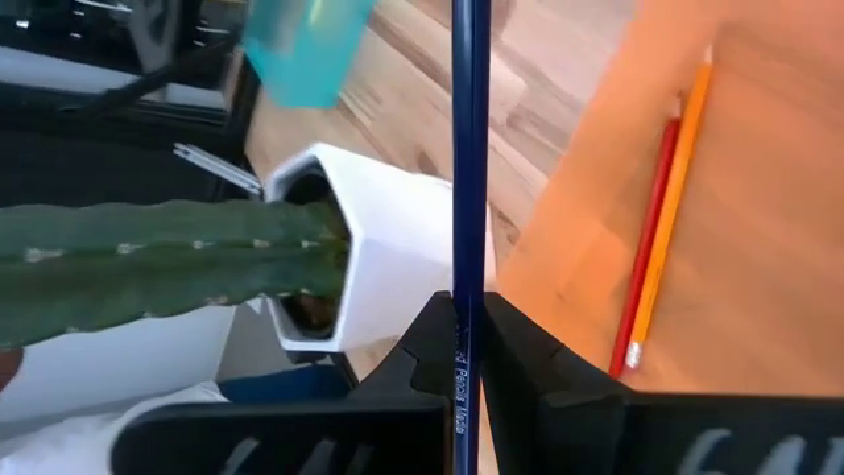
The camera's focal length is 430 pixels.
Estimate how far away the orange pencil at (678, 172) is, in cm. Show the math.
Physical size ≈ 18.2 cm
Edges: (632, 368), (708, 49)
Apparent size = √((708 - 632)² + (368 - 49)²) = 328 px
Depth = focal length × physical size / apparent size = 430 × 18.2 / 328 = 23.9 cm
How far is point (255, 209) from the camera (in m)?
0.258
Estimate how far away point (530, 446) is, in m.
0.063
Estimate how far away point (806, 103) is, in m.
0.198
